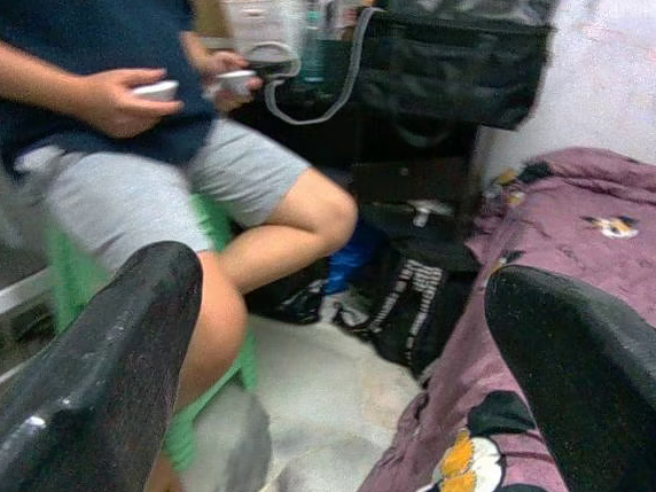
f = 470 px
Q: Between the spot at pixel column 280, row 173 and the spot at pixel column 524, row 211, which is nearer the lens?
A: The nearer one is the spot at pixel column 280, row 173.
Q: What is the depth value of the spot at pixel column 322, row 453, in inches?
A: About 39.9 inches from the camera.
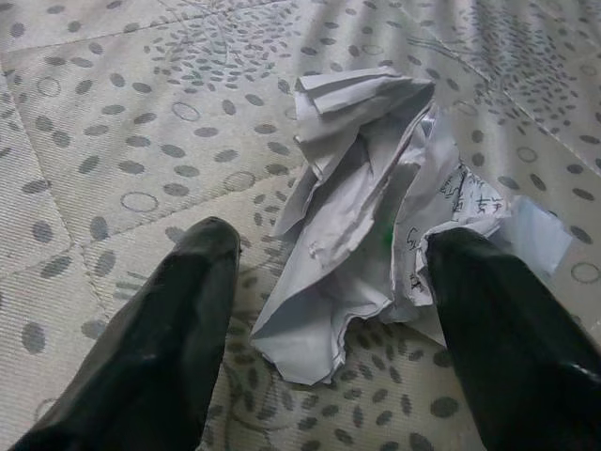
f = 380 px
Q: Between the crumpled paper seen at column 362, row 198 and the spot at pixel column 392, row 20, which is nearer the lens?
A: The nearer one is the crumpled paper seen at column 362, row 198.
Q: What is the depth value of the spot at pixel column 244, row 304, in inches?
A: About 4.0 inches from the camera.
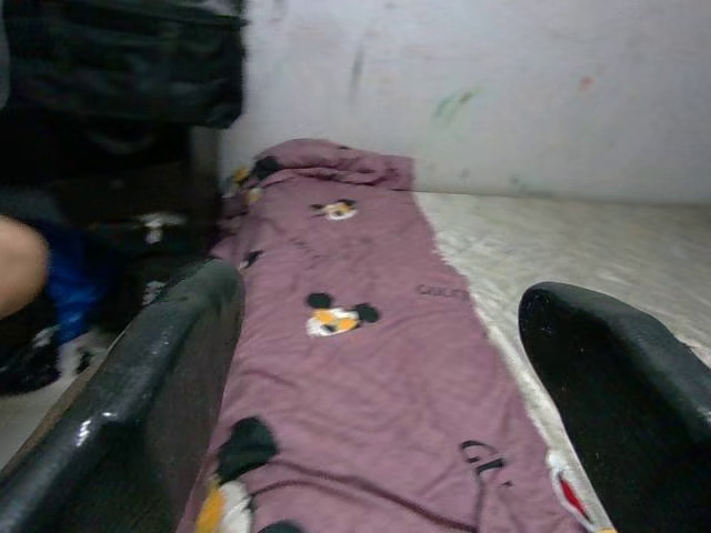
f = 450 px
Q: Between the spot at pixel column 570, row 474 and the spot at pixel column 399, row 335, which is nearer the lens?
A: The nearer one is the spot at pixel column 570, row 474.
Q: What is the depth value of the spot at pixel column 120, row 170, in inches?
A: About 36.6 inches from the camera.
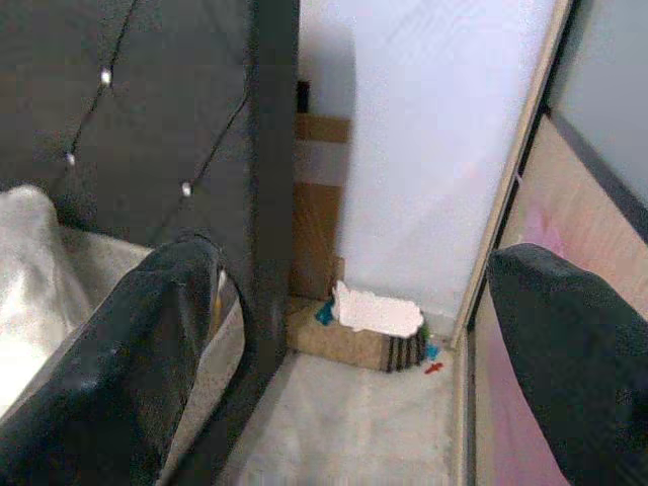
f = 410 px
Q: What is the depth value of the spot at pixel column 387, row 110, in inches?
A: About 37.3 inches from the camera.
